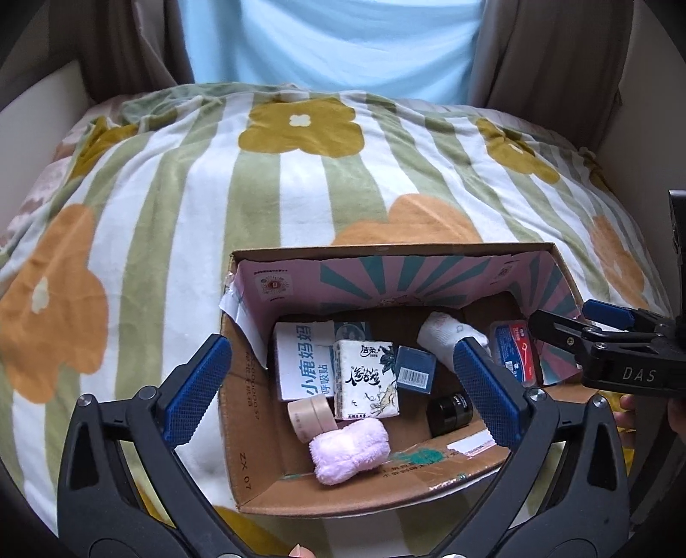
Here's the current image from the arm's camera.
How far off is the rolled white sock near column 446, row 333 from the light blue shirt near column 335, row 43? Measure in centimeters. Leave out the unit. 96.3
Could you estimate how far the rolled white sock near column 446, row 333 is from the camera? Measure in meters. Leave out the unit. 0.207
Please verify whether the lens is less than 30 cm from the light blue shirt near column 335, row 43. no
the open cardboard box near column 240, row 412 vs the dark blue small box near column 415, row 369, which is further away dark blue small box
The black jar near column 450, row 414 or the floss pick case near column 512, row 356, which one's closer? black jar
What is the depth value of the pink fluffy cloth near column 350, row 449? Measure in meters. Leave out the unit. 0.131
